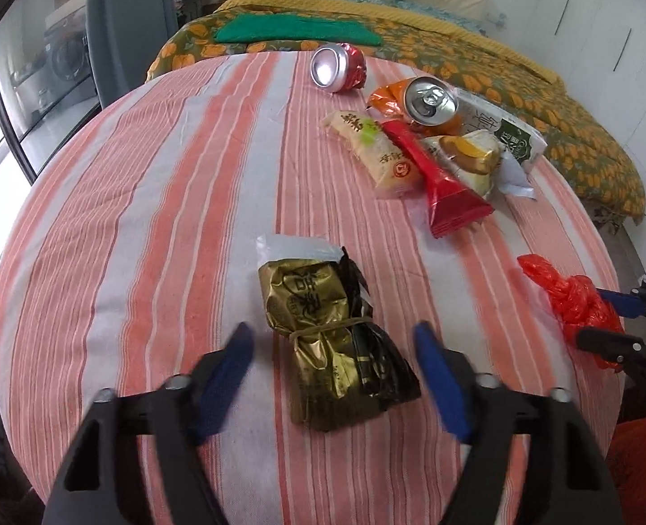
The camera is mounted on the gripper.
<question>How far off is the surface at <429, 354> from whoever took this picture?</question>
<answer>9.4 centimetres</answer>
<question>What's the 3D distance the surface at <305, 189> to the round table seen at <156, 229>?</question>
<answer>10.1 centimetres</answer>
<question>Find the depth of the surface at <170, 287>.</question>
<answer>13.0 centimetres</answer>
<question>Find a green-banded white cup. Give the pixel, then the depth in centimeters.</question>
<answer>not in frame</answer>
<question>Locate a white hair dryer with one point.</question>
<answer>not in frame</answer>
